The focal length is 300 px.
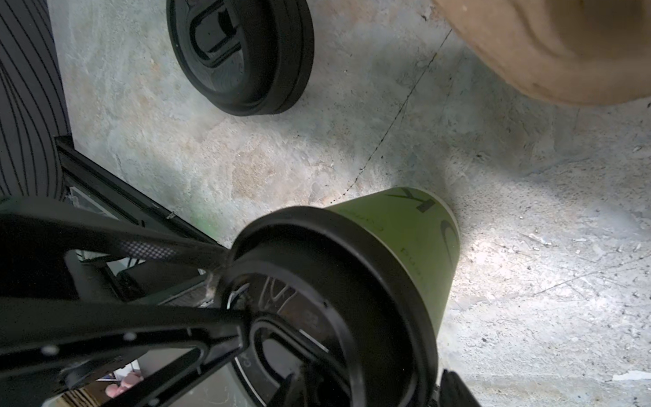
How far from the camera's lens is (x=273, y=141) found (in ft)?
0.81

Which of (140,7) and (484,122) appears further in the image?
(140,7)

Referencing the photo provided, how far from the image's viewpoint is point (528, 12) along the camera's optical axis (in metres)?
0.07

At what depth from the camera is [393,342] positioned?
3.06 inches

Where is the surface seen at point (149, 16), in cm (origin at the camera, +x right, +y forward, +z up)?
(-15.2, 29.9, 15.3)

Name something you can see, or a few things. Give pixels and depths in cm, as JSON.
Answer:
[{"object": "black sip lid", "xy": [349, 279], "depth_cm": 8.1}]

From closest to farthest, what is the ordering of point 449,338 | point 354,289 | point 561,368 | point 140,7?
point 354,289, point 561,368, point 449,338, point 140,7

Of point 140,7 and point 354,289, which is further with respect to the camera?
point 140,7

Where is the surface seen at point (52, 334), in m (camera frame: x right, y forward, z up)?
(-0.066, 0.084, -0.031)

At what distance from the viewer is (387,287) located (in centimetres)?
7.7

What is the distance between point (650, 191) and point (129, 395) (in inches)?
8.69

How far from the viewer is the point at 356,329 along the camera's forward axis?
0.242 feet

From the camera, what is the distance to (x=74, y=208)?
0.444 feet

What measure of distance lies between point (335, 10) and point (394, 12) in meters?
0.04

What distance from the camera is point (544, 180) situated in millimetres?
139

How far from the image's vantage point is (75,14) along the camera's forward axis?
36.9 centimetres

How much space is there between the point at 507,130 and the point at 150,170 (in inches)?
14.19

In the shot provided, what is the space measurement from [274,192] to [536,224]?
7.60 inches
